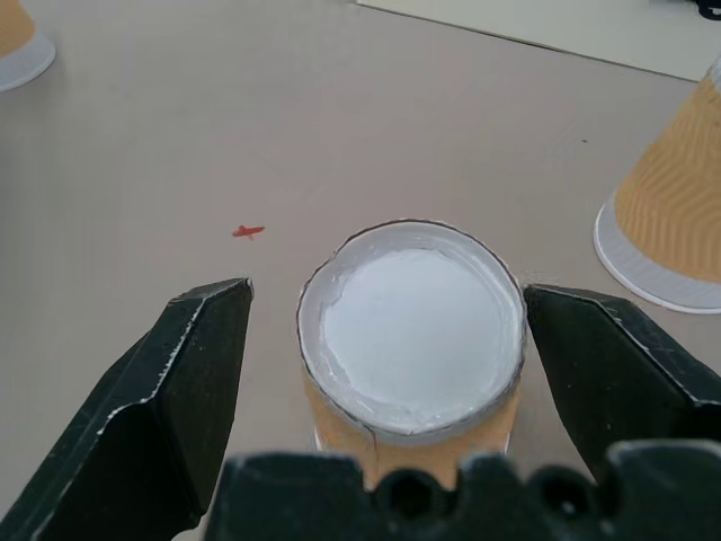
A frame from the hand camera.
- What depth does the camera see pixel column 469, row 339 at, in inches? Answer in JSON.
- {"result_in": 3.5}
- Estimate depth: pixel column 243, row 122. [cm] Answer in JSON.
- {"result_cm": 26.5}
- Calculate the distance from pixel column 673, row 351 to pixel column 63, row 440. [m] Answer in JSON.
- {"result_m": 0.085}
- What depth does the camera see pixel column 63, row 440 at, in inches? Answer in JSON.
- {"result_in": 2.2}
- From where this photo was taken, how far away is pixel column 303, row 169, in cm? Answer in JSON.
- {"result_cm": 23.6}
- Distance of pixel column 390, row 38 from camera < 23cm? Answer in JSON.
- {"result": false}
